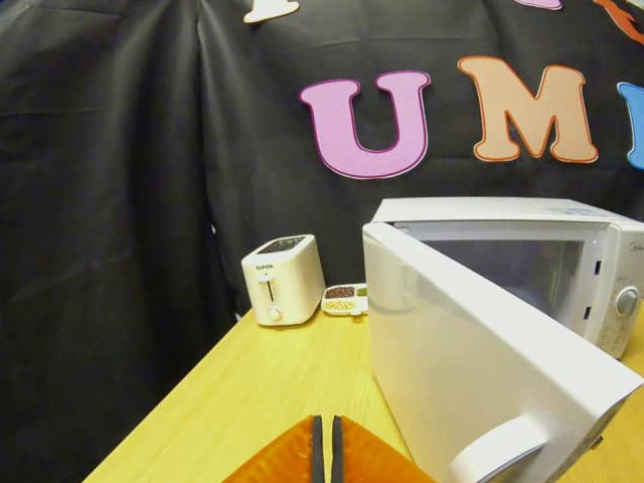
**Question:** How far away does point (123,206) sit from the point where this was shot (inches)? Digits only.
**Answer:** 21.6

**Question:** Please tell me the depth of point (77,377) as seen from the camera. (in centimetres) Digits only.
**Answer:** 39.9

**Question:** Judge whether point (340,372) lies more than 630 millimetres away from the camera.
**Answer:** no

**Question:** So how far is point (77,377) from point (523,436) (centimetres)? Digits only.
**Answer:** 63.0

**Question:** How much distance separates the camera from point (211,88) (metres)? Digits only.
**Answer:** 0.755

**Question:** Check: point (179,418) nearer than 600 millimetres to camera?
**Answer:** yes

